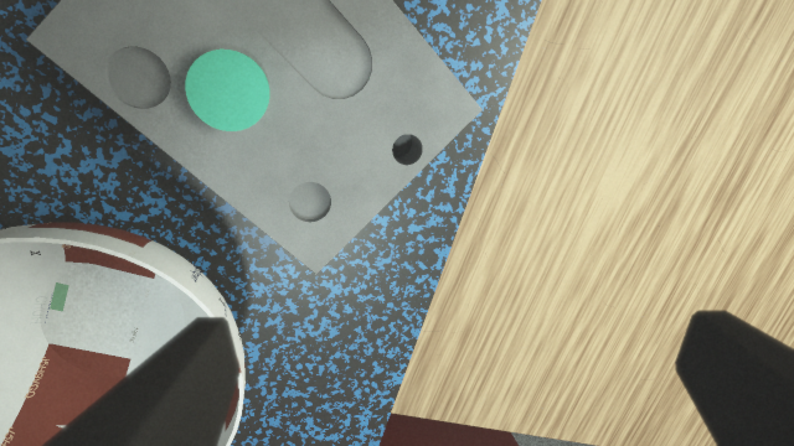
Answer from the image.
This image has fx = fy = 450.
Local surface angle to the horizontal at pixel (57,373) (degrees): 36
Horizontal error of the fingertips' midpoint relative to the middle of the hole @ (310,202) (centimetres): 3.5
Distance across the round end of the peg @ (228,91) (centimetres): 4.1
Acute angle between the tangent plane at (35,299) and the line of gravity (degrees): 54
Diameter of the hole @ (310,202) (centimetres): 2.5
